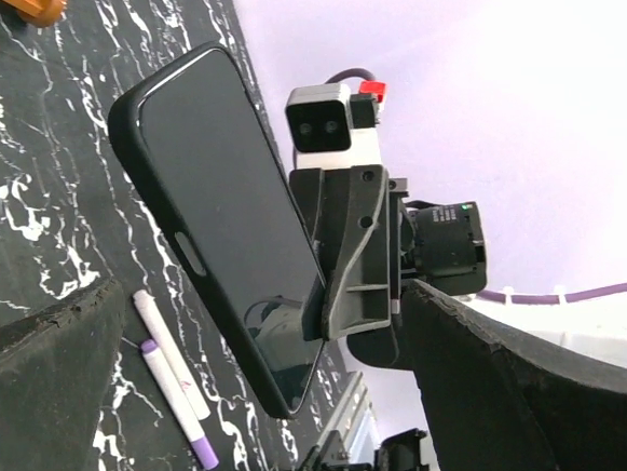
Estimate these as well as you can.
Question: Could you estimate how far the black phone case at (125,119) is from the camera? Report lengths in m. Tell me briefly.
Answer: Roughly 0.132 meters.

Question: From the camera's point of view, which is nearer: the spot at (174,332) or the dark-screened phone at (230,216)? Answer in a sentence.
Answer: That would be the dark-screened phone at (230,216).

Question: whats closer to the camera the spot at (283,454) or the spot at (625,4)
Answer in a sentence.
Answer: The spot at (283,454) is in front.

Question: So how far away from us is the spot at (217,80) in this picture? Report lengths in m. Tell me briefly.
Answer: 0.170 meters or so.

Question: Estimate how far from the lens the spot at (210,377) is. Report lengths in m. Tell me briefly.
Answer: Around 0.426 meters.

